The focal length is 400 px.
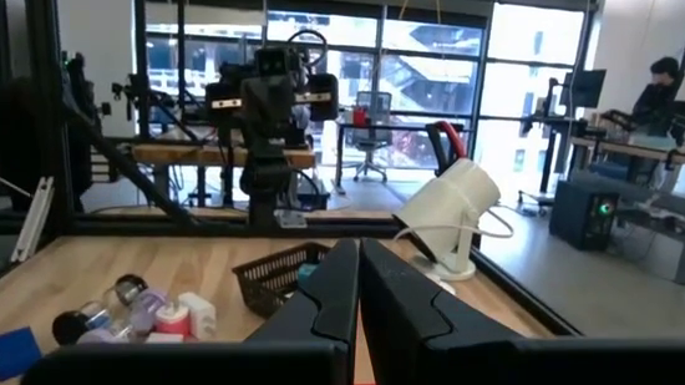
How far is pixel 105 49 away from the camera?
2601 mm

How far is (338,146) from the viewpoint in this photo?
4402 millimetres

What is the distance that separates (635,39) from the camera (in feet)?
13.02

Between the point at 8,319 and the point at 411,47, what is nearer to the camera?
the point at 8,319

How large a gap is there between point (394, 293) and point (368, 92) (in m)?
4.55

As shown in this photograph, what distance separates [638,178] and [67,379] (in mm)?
4019

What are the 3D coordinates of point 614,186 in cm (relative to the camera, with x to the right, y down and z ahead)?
(210.9, -4.8, 321.0)

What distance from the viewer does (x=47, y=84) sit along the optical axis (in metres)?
0.64

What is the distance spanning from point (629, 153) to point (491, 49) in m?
1.92

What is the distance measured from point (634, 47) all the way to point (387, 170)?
2.64 meters

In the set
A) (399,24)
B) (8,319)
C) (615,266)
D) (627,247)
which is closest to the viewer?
(8,319)

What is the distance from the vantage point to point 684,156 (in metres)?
2.69

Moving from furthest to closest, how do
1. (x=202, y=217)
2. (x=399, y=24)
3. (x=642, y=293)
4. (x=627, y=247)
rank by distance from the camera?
1. (x=399, y=24)
2. (x=627, y=247)
3. (x=642, y=293)
4. (x=202, y=217)

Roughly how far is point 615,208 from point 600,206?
0.14m

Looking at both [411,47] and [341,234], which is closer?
[341,234]

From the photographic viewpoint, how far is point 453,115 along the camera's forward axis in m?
4.61

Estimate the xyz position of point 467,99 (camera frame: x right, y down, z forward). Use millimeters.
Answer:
(1393, -1044, 4583)

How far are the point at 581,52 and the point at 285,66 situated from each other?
491.9cm

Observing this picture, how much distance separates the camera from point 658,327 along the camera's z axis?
2153mm

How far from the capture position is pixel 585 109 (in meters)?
3.70

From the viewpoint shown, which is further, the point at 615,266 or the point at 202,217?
the point at 615,266

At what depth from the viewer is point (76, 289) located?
53.0cm

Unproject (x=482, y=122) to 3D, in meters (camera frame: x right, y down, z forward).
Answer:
(1.567, -0.783, 4.610)
